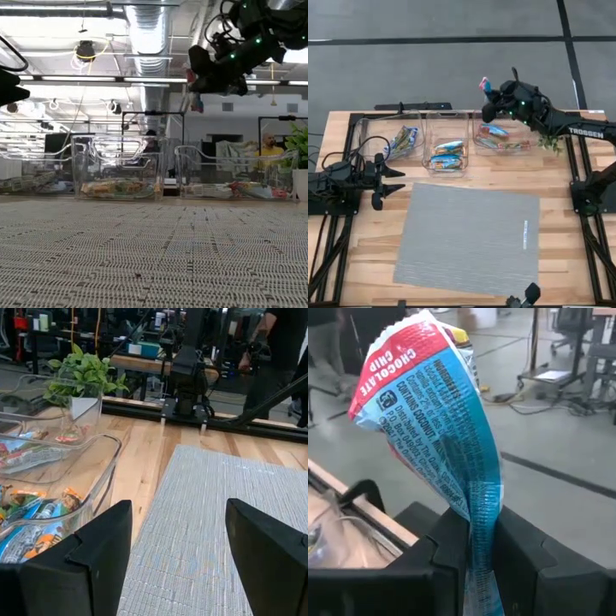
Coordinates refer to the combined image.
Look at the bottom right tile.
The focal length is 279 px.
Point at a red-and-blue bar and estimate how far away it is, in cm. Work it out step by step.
Position in the image: (431, 419)
Endpoints: (382, 331), (497, 585)
Span in the image = sqrt((497 - 382)^2 + (585 - 331)^2) = 279 px
Real span: about 8.8 cm
Distance from the camera = focal length * real span / span in the image = 279 * 8.8 / 279 = 8.8 cm
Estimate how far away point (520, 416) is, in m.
2.516
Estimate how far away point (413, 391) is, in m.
0.079
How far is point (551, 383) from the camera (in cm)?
282.3
